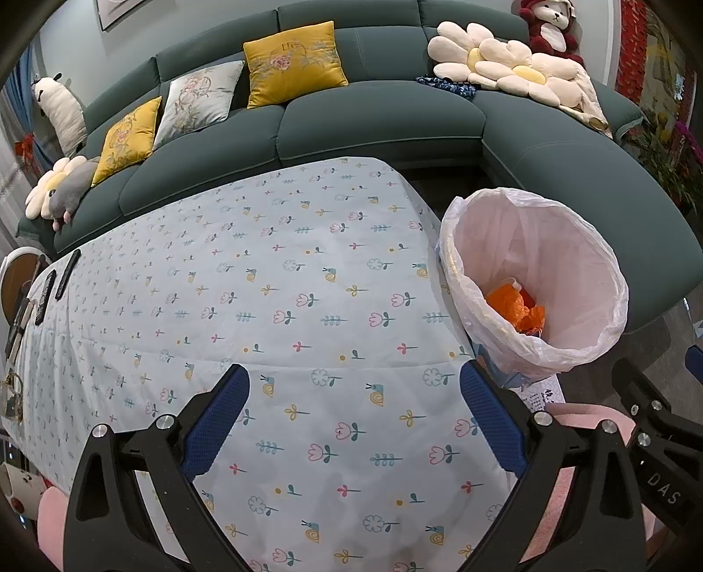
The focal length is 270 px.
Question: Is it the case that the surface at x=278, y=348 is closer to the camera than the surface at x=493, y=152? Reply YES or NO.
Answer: YES

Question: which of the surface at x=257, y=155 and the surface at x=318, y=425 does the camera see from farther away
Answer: The surface at x=257, y=155

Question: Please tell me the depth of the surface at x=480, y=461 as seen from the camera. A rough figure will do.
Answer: 16 centimetres

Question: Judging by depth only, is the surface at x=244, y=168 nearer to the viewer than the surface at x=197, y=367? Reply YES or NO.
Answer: NO

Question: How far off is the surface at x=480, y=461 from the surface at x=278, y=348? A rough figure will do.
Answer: 21 centimetres

